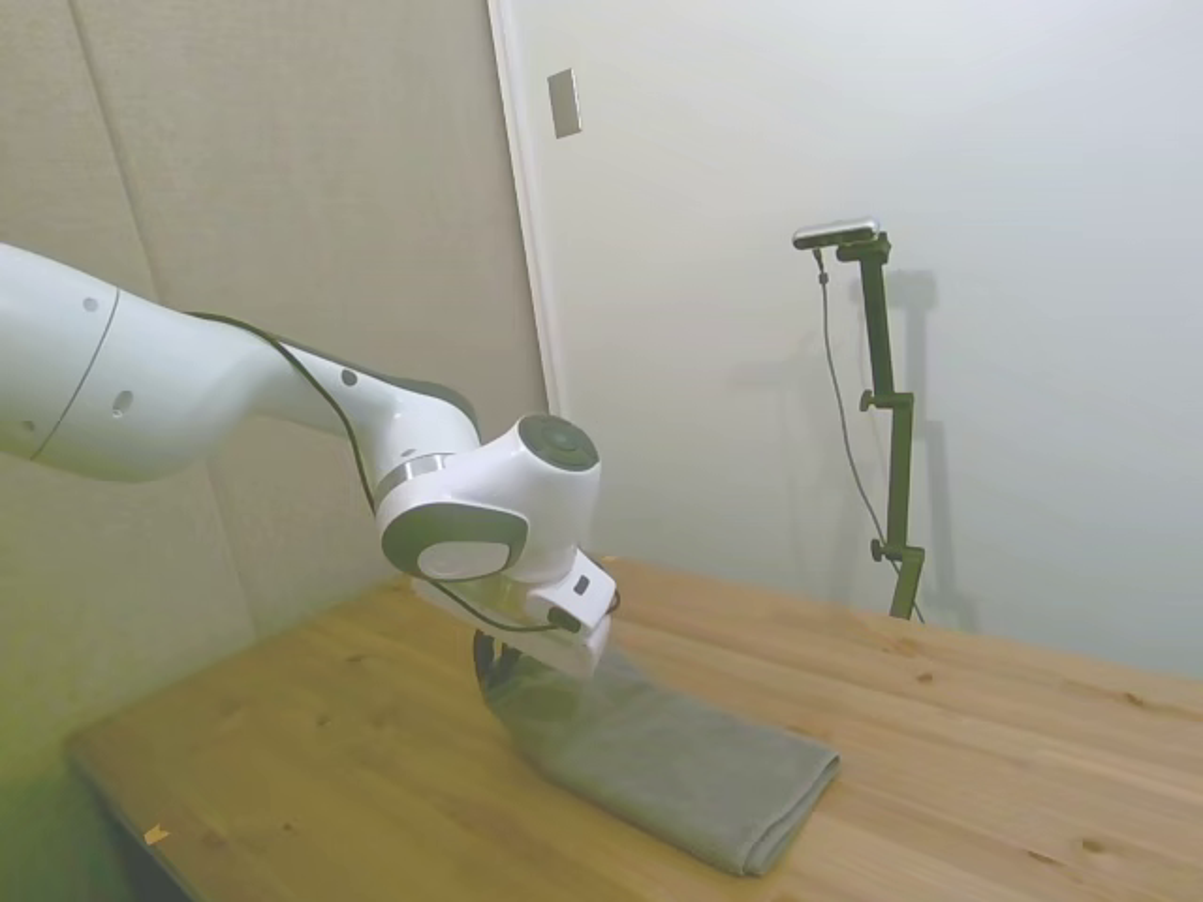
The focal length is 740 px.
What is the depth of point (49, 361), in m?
0.372
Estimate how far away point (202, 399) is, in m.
0.425
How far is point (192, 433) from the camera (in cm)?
42.7
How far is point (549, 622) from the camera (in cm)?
66.8
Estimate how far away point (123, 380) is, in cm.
39.3
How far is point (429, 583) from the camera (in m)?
0.717
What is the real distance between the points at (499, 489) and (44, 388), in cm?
28.4
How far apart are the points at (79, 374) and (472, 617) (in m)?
0.421
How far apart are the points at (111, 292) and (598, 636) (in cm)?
46.1
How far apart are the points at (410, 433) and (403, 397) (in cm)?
3.9
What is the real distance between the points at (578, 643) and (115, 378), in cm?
43.5
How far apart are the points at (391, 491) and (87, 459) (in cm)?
20.0
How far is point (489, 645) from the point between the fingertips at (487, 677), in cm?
7.0
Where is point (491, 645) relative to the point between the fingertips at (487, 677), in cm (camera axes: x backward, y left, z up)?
5.2, -1.2, 4.8
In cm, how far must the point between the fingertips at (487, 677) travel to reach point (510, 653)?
7.7
